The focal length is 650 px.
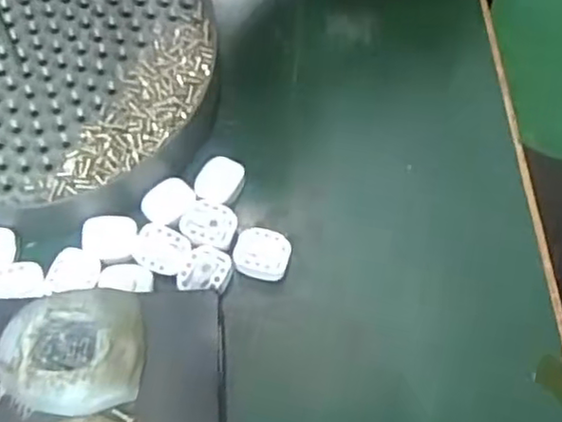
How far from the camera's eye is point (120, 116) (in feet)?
0.674

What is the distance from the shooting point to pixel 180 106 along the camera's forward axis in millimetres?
206

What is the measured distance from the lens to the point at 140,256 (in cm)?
19.4

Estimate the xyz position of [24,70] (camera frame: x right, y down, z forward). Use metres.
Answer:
(-0.084, -0.046, 0.215)

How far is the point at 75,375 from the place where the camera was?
161mm

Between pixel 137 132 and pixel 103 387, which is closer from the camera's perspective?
pixel 103 387

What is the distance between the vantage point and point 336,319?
40.1 centimetres

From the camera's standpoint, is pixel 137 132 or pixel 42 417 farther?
pixel 137 132

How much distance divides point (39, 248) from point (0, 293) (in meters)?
0.021

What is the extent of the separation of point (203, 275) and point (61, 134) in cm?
6.4

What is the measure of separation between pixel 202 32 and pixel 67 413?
126mm

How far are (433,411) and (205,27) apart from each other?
254mm

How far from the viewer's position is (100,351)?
0.535ft

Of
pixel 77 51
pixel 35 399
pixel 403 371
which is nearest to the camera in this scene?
pixel 35 399

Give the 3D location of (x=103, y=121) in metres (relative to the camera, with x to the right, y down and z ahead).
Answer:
(-0.056, -0.028, 0.206)

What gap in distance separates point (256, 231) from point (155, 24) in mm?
82

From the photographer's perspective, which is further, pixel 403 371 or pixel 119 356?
pixel 403 371

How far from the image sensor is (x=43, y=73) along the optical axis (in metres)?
0.215

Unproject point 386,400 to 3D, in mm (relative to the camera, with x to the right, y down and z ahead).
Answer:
(61, 109, 373)

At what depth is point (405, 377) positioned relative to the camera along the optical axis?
0.382 meters

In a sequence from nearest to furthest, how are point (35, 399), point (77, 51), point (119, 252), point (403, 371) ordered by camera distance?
point (35, 399) → point (119, 252) → point (77, 51) → point (403, 371)

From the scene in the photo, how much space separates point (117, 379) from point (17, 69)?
111 mm

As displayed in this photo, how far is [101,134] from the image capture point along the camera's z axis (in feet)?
0.667
